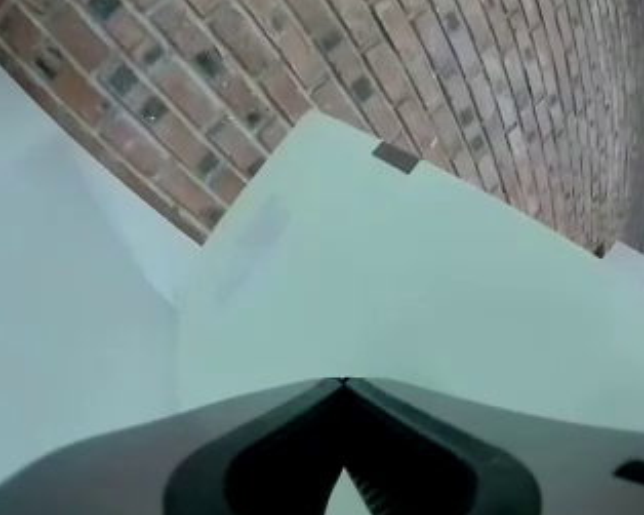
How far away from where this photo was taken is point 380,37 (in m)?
0.452

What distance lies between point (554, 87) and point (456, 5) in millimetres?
405

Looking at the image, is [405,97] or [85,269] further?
[405,97]

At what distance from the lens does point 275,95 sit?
18.08 inches

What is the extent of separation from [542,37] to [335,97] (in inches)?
22.46

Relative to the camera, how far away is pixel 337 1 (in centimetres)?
39.9

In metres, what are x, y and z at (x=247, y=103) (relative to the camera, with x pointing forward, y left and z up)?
(0.453, 0.123, 0.243)

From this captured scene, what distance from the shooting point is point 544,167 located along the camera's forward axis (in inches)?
29.99

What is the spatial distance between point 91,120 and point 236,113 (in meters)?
0.228

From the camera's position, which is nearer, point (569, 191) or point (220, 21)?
point (220, 21)

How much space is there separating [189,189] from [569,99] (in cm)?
100.1

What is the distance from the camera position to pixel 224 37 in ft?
1.272

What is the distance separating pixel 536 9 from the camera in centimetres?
48.6

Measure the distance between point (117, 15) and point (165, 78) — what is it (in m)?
0.118

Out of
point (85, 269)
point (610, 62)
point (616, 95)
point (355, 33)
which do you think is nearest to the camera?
point (85, 269)

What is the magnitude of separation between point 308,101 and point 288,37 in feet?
0.356

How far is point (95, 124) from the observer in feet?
1.288

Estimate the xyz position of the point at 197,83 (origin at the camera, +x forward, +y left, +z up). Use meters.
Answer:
(0.413, 0.193, 0.260)

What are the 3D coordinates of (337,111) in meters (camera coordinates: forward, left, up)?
(0.504, -0.024, 0.255)

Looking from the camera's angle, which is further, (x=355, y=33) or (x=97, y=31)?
(x=355, y=33)

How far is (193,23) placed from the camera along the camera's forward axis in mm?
364

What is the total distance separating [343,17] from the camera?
1.369 feet

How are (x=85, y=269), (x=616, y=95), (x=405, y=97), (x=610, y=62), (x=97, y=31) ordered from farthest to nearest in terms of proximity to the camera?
(x=616, y=95), (x=610, y=62), (x=405, y=97), (x=97, y=31), (x=85, y=269)
